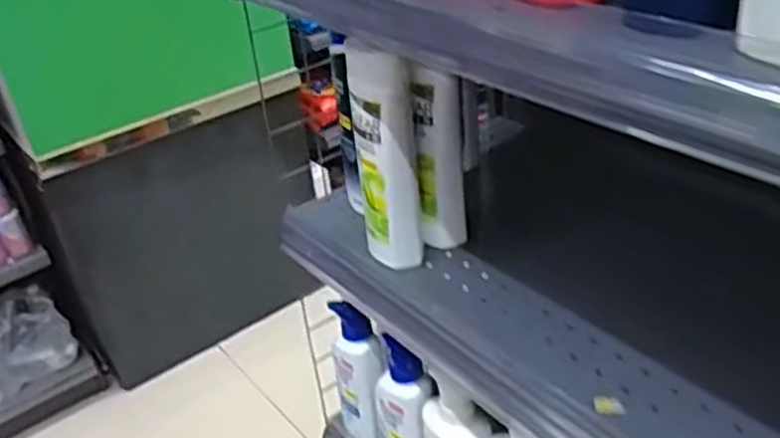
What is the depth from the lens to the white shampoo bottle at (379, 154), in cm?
66.5
